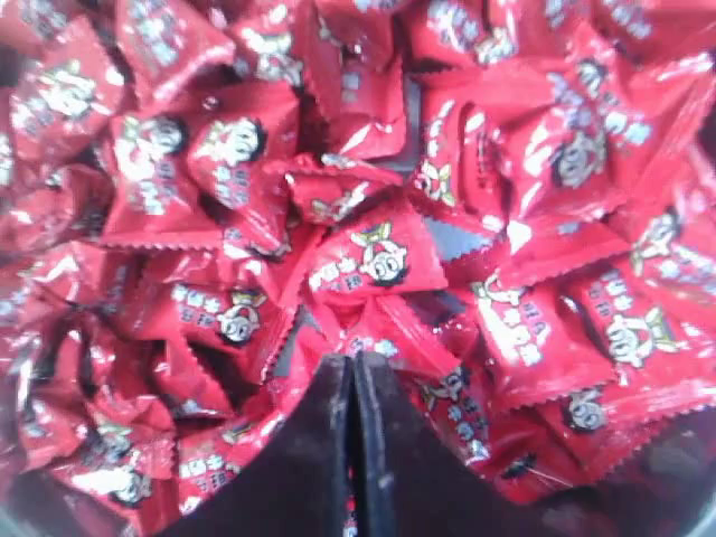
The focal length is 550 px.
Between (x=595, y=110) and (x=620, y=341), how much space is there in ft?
0.177

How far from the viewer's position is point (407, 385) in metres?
0.146

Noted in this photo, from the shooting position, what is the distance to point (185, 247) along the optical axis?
14.1 centimetres

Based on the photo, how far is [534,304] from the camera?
13.8cm

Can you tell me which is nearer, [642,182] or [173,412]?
[642,182]

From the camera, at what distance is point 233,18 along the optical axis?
13.4cm

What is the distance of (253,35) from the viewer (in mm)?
126

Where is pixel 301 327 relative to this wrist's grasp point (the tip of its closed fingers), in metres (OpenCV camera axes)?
(-0.015, -0.009, 0.037)

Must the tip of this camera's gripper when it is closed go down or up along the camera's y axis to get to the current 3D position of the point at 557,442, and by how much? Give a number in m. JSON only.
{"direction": "down", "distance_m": 0.018}

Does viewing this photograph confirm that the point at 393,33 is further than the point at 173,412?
No

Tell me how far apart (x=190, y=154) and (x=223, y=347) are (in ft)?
0.179

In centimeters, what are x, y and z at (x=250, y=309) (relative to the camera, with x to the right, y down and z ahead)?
(-3.0, 1.8, 15.4)

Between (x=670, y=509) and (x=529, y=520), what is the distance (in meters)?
0.089

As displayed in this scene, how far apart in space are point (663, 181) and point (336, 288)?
7.9 centimetres

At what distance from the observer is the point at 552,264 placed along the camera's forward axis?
0.133m

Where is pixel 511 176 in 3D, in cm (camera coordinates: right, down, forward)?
(3.5, -1.6, 12.4)

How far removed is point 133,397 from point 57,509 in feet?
0.151

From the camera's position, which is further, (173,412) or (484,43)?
(173,412)

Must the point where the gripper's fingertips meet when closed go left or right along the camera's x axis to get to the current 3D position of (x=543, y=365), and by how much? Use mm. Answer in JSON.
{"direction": "right", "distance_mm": 46}

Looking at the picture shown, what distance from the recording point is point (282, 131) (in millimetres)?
133

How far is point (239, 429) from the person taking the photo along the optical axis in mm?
155

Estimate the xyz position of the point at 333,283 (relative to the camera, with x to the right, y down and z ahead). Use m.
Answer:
(-0.006, 0.010, 0.140)

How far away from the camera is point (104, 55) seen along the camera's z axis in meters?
0.140

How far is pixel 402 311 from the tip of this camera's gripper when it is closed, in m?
0.026

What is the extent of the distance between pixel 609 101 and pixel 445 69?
3.7 centimetres
